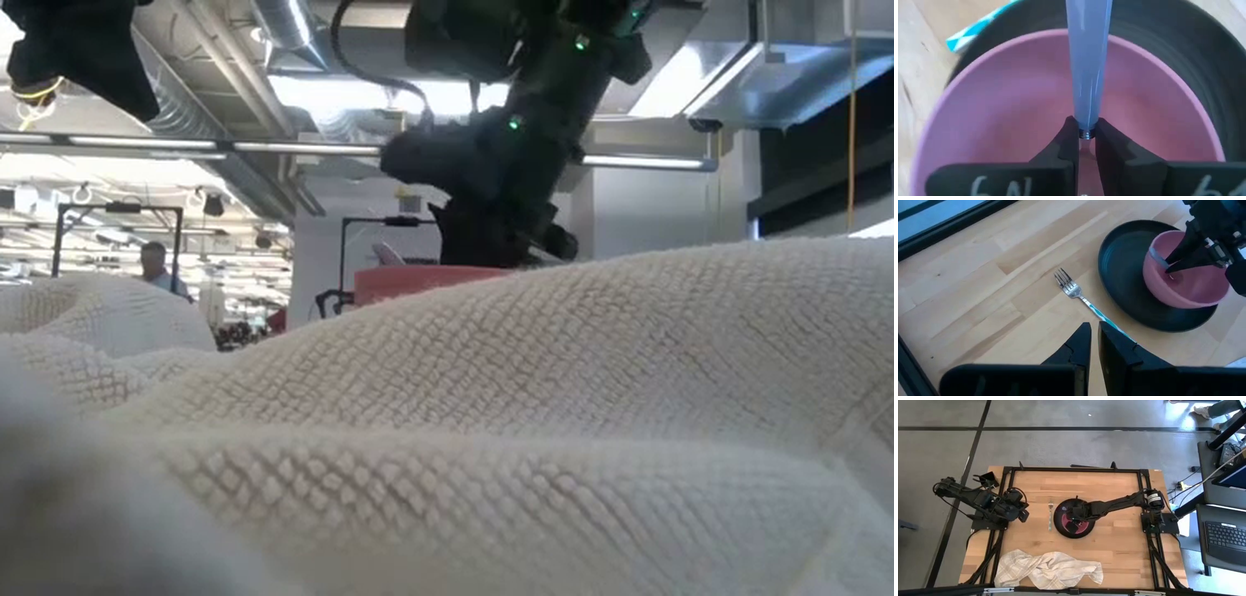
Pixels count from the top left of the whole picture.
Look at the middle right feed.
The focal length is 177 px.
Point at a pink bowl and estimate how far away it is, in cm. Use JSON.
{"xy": [1185, 273], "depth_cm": 34.8}
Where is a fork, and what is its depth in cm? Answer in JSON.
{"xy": [1088, 304], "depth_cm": 33.5}
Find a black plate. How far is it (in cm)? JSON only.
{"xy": [1126, 260], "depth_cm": 37.4}
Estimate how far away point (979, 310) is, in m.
0.310
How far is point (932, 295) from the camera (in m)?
0.310
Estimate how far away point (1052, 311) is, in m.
0.325
